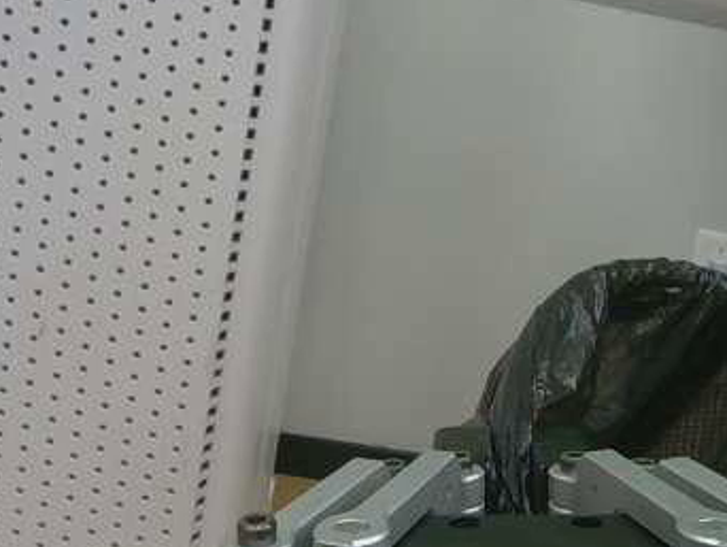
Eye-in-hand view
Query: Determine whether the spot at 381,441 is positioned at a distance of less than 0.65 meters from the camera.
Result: No
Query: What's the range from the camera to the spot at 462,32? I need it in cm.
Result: 101.5 centimeters
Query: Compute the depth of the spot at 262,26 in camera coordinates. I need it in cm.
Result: 53.8 centimeters
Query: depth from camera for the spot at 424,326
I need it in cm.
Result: 110.4 centimeters
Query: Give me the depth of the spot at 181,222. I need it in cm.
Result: 55.7 centimeters
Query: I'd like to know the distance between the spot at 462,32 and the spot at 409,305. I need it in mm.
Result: 351 millimeters
